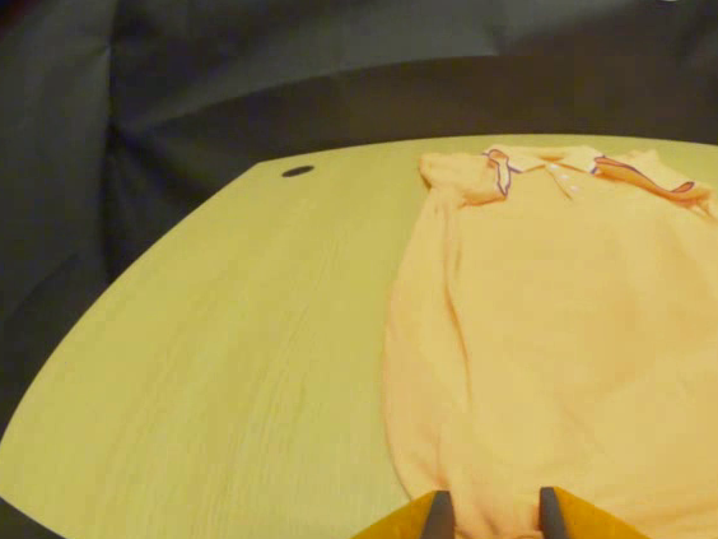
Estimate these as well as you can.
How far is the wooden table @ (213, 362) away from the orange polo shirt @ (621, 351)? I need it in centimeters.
27.3 cm.
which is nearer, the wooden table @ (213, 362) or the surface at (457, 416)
The surface at (457, 416).
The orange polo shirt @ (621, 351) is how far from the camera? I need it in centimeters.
19.6 cm.
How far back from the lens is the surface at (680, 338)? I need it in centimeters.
18.7 cm.
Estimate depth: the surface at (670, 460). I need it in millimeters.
123 mm.
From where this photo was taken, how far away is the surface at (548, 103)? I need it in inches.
27.2 in.
